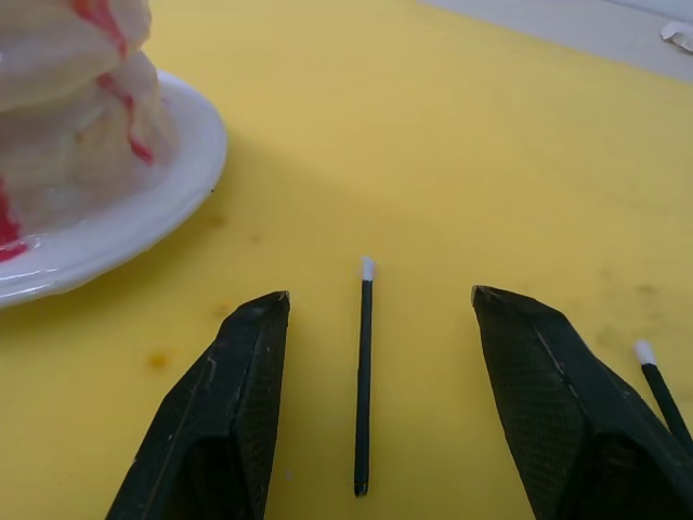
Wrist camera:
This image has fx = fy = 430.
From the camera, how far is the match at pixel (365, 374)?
3.8 inches
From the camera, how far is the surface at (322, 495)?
3.2 inches
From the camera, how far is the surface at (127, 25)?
3.7 inches
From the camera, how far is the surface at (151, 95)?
4.5 inches
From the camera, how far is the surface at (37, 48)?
3.0 inches
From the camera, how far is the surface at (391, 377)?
3.8 inches
